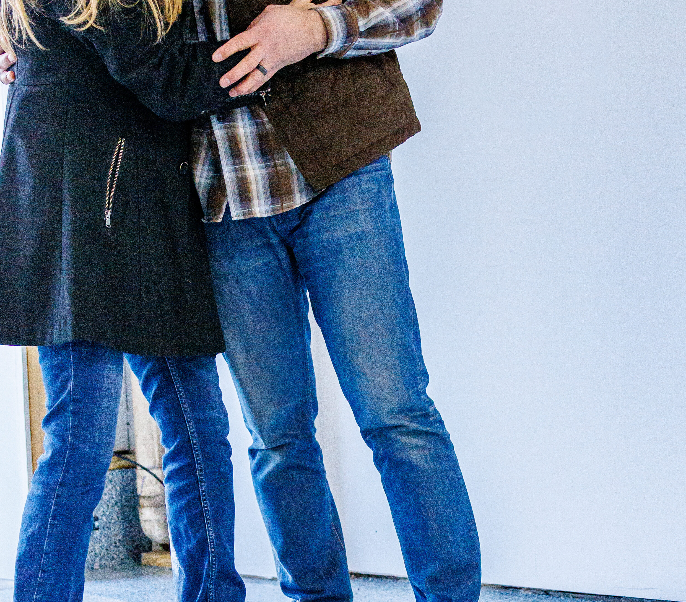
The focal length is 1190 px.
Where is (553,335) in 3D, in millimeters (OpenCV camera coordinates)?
(427, 70, 2394)

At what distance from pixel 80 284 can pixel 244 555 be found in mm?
1438

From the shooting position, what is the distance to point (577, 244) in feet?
7.72

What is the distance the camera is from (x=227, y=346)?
1.84m

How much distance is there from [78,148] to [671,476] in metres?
1.27

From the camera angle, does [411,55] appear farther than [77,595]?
Yes

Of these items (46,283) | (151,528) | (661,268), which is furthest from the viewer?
(151,528)

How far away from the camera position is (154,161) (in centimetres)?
172

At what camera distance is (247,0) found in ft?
5.76

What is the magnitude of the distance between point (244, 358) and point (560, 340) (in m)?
0.80

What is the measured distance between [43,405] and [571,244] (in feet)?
5.01

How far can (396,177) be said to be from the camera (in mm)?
2651

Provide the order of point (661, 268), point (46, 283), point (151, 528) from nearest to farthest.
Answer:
point (46, 283) < point (661, 268) < point (151, 528)

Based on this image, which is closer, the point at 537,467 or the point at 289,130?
the point at 289,130

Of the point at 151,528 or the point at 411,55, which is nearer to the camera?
the point at 411,55

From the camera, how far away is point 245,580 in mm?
2950

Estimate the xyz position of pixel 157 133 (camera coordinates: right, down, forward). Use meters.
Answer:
(-0.27, -0.25, 1.74)

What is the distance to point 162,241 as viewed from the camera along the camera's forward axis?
1712 mm

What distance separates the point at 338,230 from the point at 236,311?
21 centimetres

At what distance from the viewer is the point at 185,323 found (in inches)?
67.9

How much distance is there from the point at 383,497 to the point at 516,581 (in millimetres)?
384

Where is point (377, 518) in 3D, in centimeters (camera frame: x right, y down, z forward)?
(8, 49, 269)

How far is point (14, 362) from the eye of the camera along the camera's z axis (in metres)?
3.12
